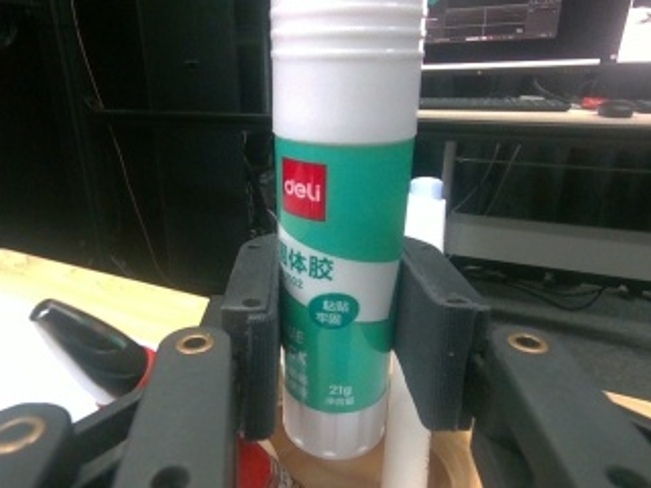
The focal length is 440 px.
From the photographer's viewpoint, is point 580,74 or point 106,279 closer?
point 106,279

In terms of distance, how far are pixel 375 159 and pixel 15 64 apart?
4.307 ft

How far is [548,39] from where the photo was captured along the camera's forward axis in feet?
4.004

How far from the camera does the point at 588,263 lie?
1411 mm

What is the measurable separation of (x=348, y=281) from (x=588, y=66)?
1413 mm

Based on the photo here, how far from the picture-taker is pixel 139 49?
1080mm

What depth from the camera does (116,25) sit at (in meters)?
1.071

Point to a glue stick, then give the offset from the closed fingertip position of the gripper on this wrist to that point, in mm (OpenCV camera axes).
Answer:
(342, 204), offset (3, -14, -33)

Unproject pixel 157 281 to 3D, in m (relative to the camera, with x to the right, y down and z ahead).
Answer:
(-0.523, 0.117, 1.337)

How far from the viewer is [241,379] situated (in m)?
0.074

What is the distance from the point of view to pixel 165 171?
48.19 inches

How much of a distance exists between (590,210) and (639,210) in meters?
0.143

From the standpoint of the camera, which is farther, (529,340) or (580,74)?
(580,74)

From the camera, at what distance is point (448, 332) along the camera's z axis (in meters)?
0.076

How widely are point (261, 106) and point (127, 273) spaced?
835 mm

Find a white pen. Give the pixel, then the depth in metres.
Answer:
(405,432), 0.101 metres

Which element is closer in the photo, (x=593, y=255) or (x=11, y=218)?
(x=11, y=218)

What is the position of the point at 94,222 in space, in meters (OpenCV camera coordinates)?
(-0.658, -0.061, 1.207)

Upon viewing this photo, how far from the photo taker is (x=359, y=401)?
0.096 meters
